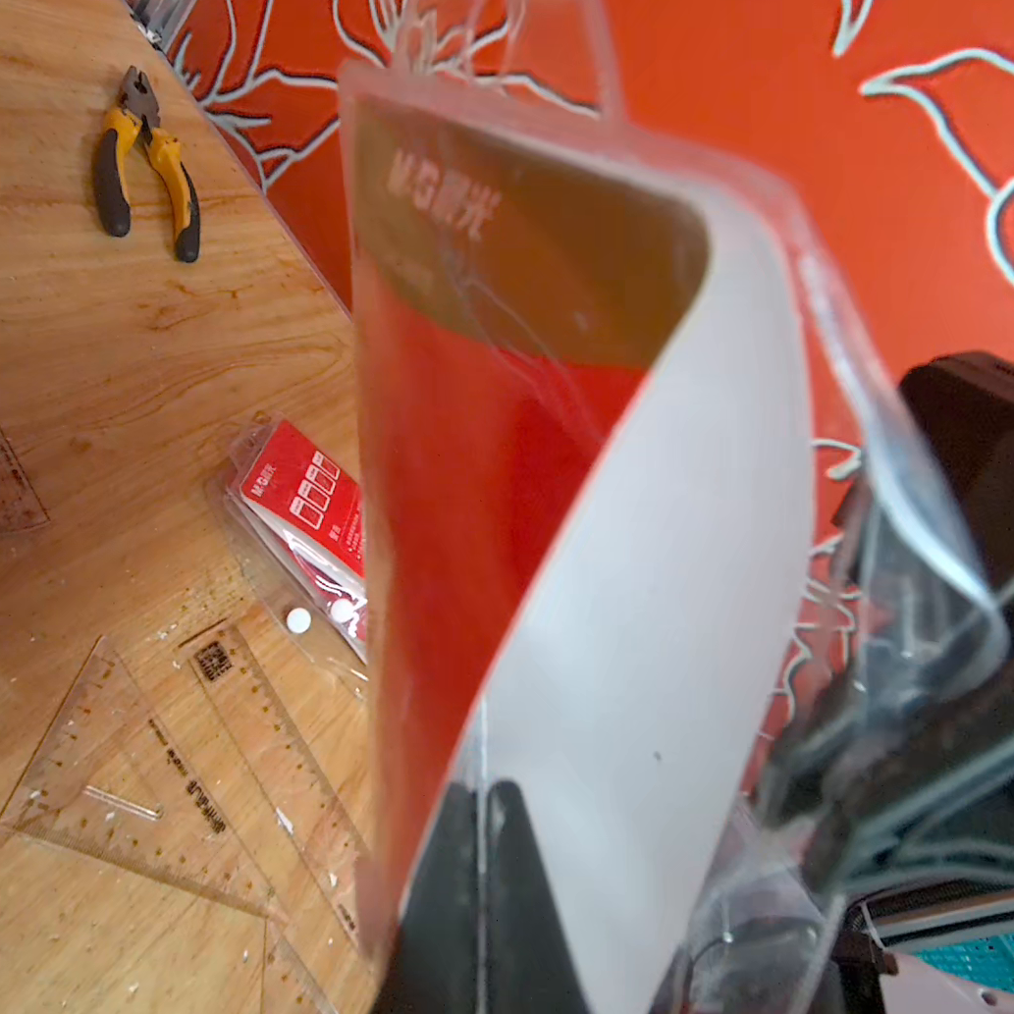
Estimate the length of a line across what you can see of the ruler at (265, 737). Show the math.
Real size: about 13.1 cm
Edge pixels: (204, 633), (355, 889)
Apparent size = sqrt((355 - 204)^2 + (889 - 633)^2) = 297 px
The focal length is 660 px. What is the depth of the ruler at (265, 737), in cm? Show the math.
Distance = focal length * real size / apparent size = 660 * 13.1 / 297 = 29.1 cm
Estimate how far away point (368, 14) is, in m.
0.55
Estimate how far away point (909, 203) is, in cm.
45.1
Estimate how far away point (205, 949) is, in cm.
25.0
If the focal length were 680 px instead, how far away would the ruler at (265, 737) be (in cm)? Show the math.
Distance = focal length * real size / apparent size = 680 * 13.1 / 297 = 30.0 cm
